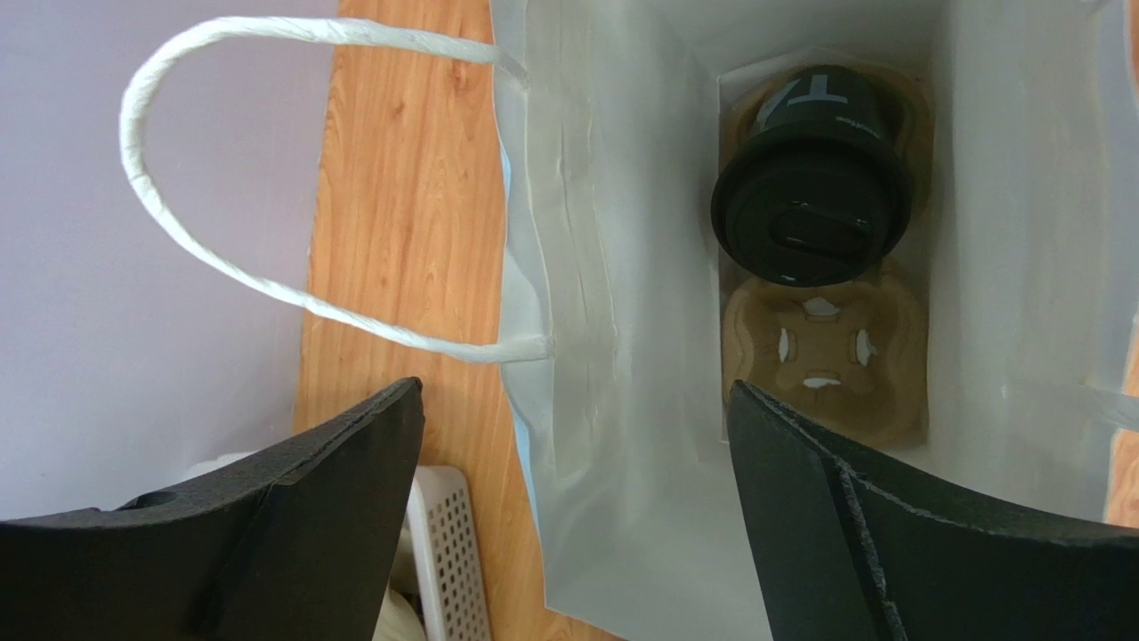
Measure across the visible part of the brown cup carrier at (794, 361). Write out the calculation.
Actual span ≈ 11.1 cm
Edges: (722, 361), (925, 361)
Apparent span = 925 - 722 = 203 px
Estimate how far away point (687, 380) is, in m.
0.315
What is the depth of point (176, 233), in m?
0.147
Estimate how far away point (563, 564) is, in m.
0.172
